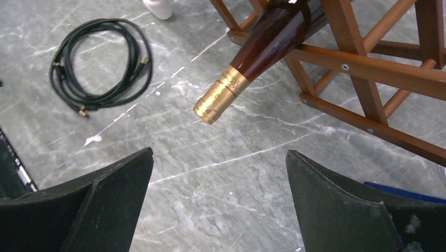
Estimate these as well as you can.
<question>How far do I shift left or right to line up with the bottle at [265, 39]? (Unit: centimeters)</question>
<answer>right 4.4</answer>
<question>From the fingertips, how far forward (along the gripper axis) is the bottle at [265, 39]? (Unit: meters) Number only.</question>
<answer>0.132</answer>
